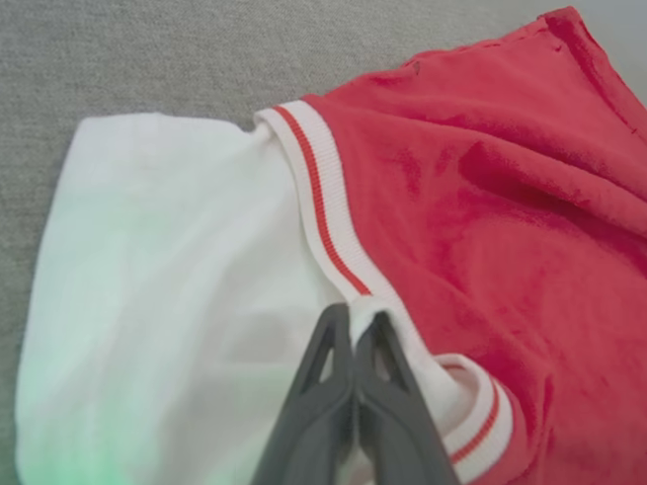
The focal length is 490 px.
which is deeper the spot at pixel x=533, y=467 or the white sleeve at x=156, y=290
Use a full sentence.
Between the spot at pixel x=533, y=467 and the white sleeve at x=156, y=290, the object deeper in the scene is the spot at pixel x=533, y=467.
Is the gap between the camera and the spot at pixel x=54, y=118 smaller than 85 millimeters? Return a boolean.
False
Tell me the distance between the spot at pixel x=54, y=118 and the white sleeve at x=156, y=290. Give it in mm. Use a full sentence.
The vector from the spot at pixel x=54, y=118 to the white sleeve at x=156, y=290 has a length of 53 millimeters.
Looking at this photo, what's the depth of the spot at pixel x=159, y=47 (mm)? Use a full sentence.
The spot at pixel x=159, y=47 appears at a camera distance of 150 millimeters.
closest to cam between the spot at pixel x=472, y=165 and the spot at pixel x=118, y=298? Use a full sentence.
When the spot at pixel x=472, y=165 and the spot at pixel x=118, y=298 are compared by distance to the camera, the closer is the spot at pixel x=118, y=298.
